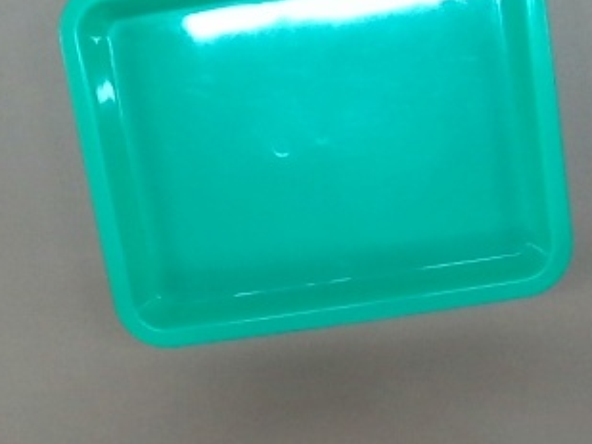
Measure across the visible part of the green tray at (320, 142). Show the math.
Actual span ~ 32.9 cm
Edges: (89, 170), (555, 99)
Apparent span = sqrt((555 - 89)**2 + (170 - 99)**2) = 471 px
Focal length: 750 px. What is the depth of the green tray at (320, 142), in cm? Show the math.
Distance from the camera = focal length * actual span / apparent span = 750 * 32.9 / 471 = 52.4 cm
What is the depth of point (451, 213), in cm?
56.0
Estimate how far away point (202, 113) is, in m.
0.55
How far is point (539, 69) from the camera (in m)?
0.51
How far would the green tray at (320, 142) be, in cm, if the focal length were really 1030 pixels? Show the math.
Distance from the camera = focal length * actual span / apparent span = 1030 * 32.9 / 471 = 71.9 cm
